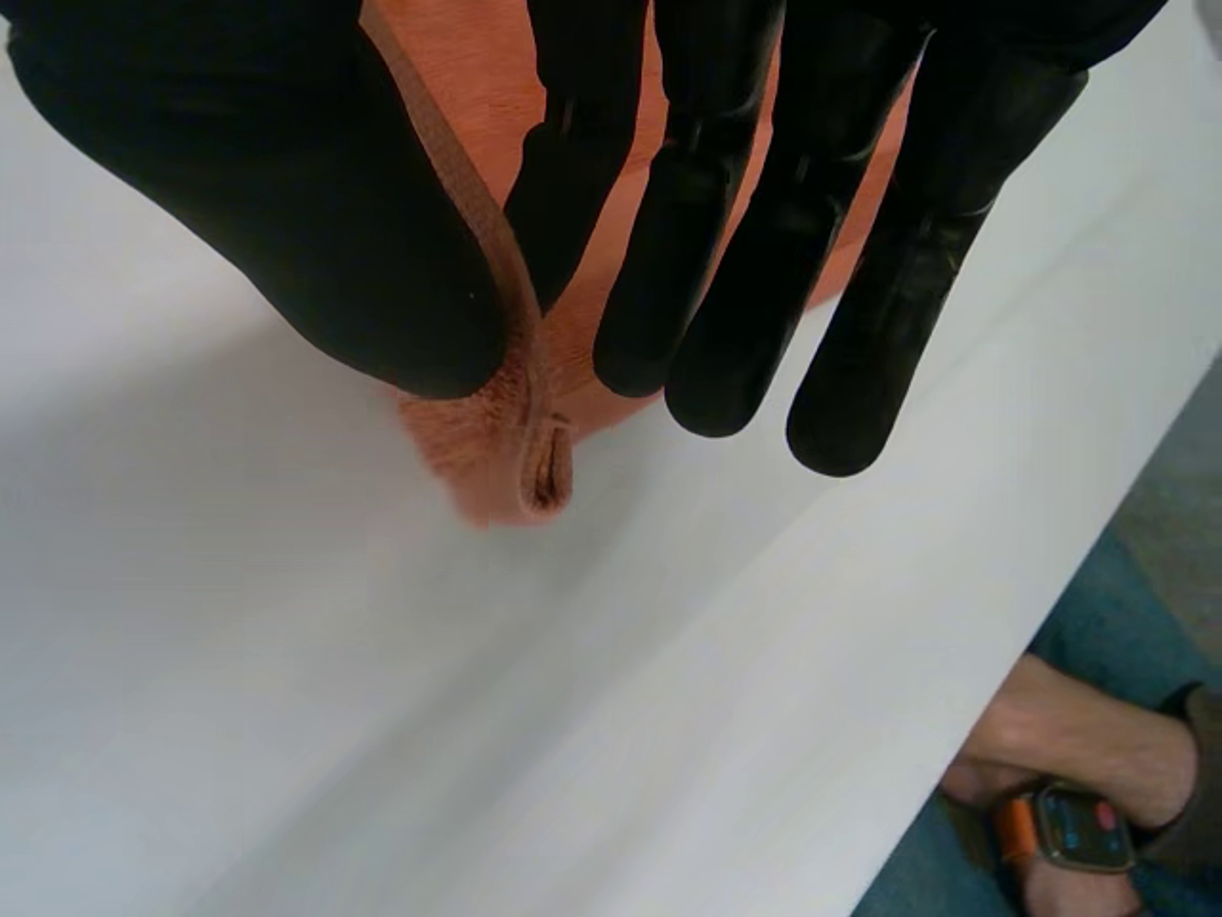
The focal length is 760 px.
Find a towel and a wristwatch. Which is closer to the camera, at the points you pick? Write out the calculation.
Towel: at (461, 56), depth ~ 24.5 cm
Wristwatch: at (1062, 822), depth ~ 39.2 cm
Comparison: 24.5 < 39.2
Closer: towel
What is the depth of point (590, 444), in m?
0.247
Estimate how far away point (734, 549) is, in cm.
27.1
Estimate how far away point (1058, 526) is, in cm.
37.1
